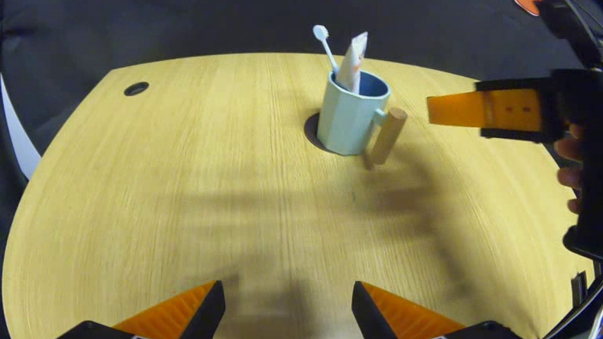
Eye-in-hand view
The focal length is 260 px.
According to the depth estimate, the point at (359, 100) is 26cm from the camera.
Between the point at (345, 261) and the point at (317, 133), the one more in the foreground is the point at (345, 261).
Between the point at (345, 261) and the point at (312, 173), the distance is 13cm.
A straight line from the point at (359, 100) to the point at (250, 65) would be 32cm long.
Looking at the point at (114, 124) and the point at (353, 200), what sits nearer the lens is the point at (353, 200).
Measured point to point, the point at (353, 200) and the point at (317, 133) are 12cm apart.
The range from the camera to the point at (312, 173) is 31cm.
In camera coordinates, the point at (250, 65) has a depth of 48cm.
